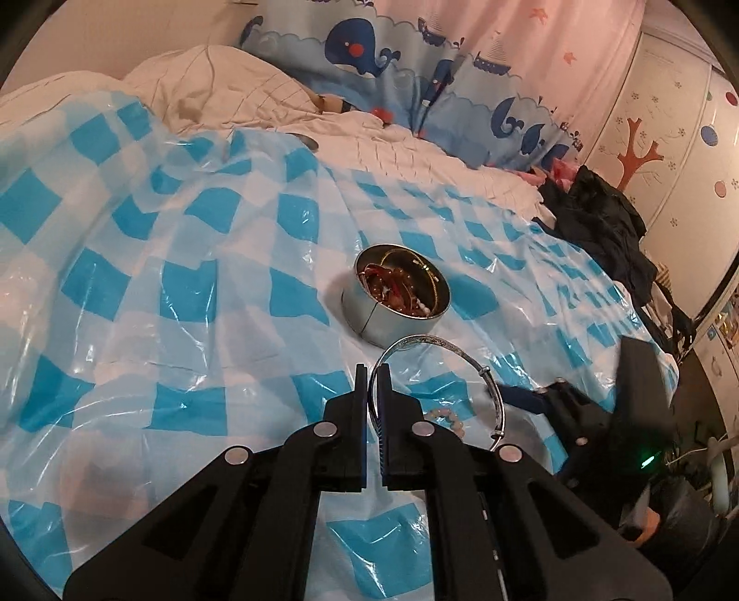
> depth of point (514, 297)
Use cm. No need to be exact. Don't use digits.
thirty-two centimetres
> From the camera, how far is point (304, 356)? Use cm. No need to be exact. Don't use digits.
nineteen centimetres
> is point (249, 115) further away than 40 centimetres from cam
yes
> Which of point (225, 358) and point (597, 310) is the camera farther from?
point (597, 310)
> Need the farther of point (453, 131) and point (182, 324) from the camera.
point (453, 131)
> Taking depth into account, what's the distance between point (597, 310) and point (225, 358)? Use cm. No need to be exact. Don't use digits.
seventy-two centimetres
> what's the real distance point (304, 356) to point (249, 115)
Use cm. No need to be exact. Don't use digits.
seventy-two centimetres
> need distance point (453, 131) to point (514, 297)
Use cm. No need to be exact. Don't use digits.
ninety-two centimetres
